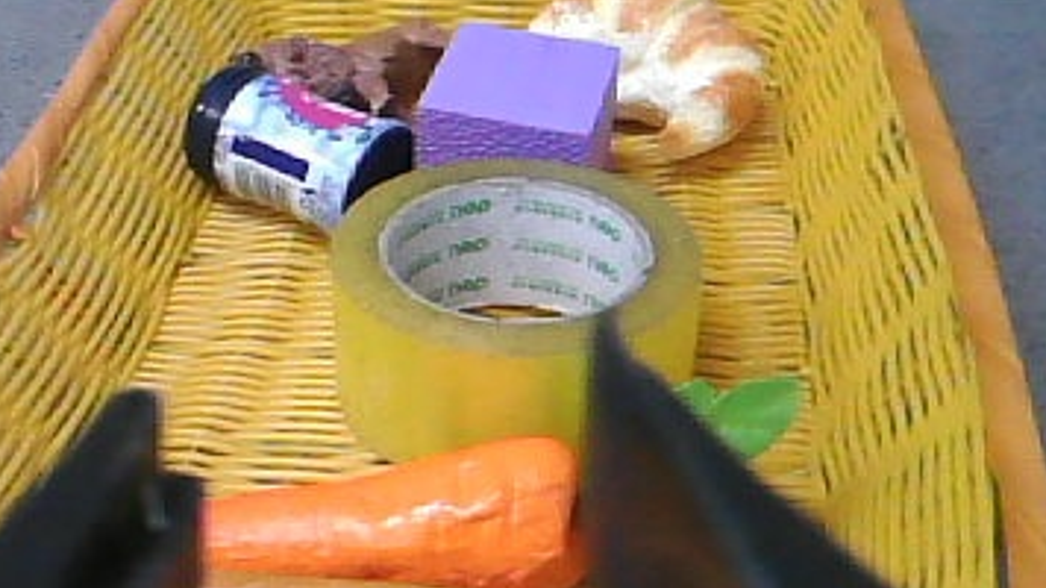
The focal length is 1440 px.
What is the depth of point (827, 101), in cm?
53.8
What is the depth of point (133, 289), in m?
0.489
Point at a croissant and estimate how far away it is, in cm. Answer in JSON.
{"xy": [689, 57], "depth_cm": 55.1}
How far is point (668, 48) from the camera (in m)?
0.558
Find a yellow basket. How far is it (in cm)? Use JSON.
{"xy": [101, 271], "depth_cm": 48.0}
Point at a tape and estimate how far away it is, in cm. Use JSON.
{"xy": [477, 271], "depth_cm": 48.3}
